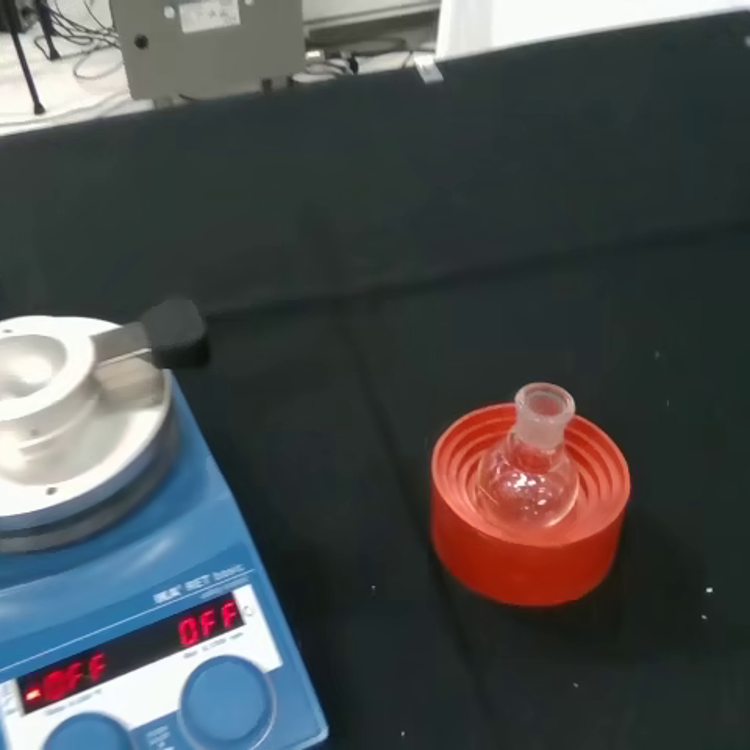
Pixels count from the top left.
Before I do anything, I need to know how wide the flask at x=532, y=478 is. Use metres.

About 0.04 m, judging by the image.

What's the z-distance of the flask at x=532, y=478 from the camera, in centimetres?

Depth: 46 cm.

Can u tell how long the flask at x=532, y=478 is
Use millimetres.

I'd say 71 mm.

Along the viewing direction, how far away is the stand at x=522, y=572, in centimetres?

Depth: 46 cm.

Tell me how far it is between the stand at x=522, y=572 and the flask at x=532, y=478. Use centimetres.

About 5 cm.

